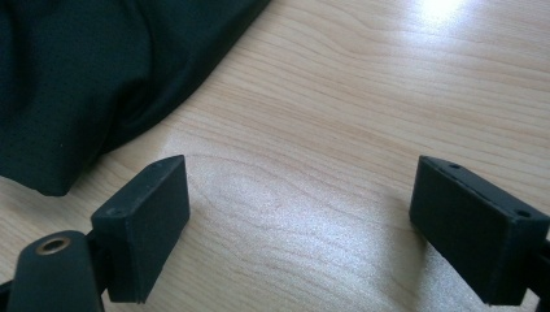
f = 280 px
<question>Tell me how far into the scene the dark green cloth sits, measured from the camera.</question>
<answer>Approximately 0.103 meters.</answer>
